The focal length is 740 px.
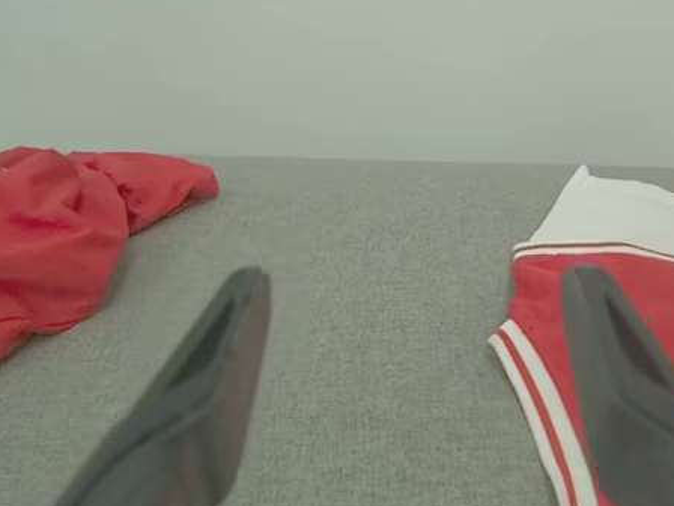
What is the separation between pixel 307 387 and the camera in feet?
0.90

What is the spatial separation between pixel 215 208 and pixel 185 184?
20mm

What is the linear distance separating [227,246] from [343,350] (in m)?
0.10

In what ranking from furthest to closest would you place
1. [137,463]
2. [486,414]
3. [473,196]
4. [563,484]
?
[473,196] → [486,414] → [563,484] → [137,463]

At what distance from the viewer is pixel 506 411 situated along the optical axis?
25.9cm

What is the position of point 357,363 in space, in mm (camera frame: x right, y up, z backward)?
(9, -43, -284)

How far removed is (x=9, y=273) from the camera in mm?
296

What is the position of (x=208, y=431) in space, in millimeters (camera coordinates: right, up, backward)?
(-14, -20, -84)

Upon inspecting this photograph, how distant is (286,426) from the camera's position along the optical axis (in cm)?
25.9

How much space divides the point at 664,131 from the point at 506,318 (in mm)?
414

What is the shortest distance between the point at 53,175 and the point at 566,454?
25.0 centimetres

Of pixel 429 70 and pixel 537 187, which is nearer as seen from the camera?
pixel 537 187

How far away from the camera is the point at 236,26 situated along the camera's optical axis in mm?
609

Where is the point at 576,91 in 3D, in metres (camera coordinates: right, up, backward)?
(0.208, 0.140, -0.616)

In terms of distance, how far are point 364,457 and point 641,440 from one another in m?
0.17

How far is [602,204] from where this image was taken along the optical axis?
393mm

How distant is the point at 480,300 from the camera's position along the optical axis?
1.043 ft

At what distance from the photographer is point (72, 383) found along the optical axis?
0.932 ft

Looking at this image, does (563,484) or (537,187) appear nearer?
(563,484)

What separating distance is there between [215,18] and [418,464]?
465 mm

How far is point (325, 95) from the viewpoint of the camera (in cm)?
63.0

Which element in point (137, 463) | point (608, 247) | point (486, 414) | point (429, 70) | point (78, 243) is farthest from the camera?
point (429, 70)
